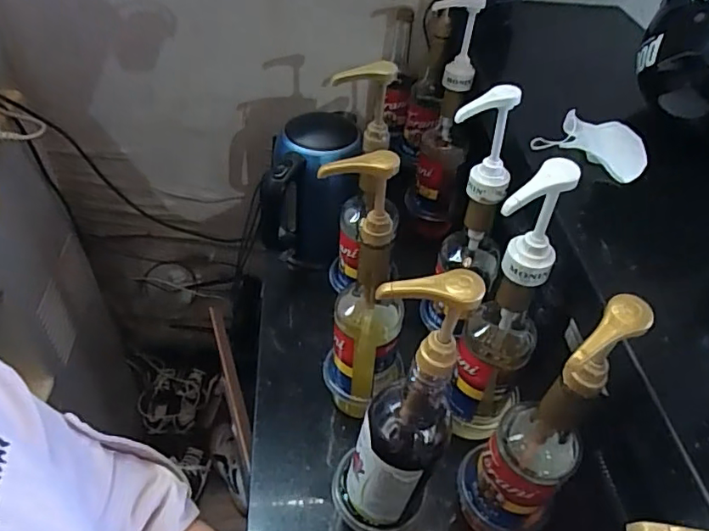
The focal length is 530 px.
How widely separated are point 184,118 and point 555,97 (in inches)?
28.46

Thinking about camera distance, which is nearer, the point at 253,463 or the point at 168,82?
the point at 253,463

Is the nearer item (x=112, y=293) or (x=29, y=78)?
(x=29, y=78)

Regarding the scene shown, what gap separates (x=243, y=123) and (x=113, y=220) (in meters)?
0.424

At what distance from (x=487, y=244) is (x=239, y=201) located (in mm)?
757

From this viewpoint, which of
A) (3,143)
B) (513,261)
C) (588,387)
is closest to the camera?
(588,387)

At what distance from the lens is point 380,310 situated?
61.5cm

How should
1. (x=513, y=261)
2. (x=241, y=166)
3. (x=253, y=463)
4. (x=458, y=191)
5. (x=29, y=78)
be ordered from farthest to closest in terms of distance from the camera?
1. (x=241, y=166)
2. (x=29, y=78)
3. (x=458, y=191)
4. (x=253, y=463)
5. (x=513, y=261)

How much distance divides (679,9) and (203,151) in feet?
2.964

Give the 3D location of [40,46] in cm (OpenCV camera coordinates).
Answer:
(-57.2, -40.0, 98.4)

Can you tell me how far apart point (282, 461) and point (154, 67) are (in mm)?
778

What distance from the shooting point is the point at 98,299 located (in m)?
1.218

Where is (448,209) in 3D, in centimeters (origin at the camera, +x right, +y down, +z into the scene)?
(16.6, -9.8, 93.5)

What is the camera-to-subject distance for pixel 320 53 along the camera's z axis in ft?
3.353

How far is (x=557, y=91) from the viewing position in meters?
0.818

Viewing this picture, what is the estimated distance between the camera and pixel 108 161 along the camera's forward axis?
3.835ft

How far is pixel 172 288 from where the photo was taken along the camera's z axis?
4.437 ft

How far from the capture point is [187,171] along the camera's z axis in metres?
1.202

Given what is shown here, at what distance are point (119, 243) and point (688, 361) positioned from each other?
118.5 cm

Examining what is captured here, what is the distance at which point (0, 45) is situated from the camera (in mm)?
971

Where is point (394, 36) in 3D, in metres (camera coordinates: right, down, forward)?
(0.076, -0.433, 1.007)

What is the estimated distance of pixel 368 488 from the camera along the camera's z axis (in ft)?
1.685

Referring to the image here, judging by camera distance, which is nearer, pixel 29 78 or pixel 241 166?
pixel 29 78
